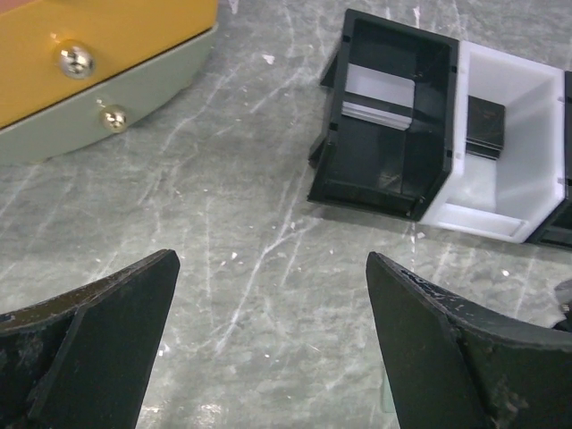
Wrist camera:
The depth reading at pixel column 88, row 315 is 3 in.
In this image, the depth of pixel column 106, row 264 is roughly 13 in.
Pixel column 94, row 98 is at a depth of 10 in.
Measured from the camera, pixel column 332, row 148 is 12 in away.
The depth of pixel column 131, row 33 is 9 in.
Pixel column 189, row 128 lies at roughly 14 in from the camera.
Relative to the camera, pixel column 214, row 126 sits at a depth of 14 in.
